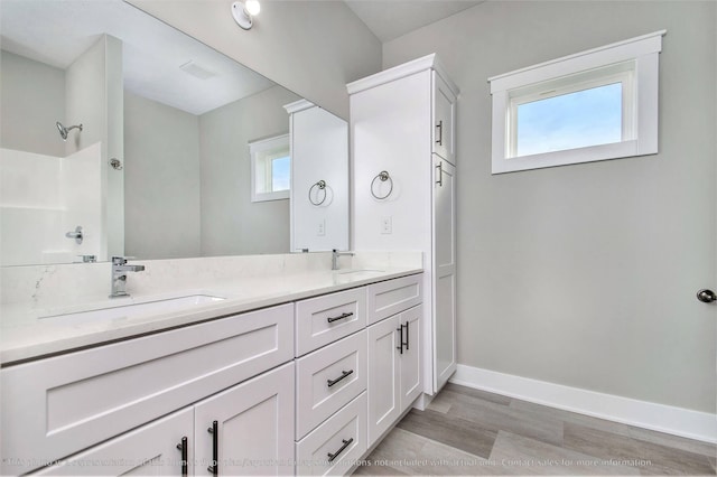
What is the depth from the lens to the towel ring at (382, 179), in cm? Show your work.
Opposite edges: (381, 170), (381, 200)
True size across the view: about 20.1 cm
Apparent size = 200 - 170 = 30 px
Focal length: about 310 px
Depth = focal length * true size / apparent size = 310 * 20.1 / 30 = 207.7 cm
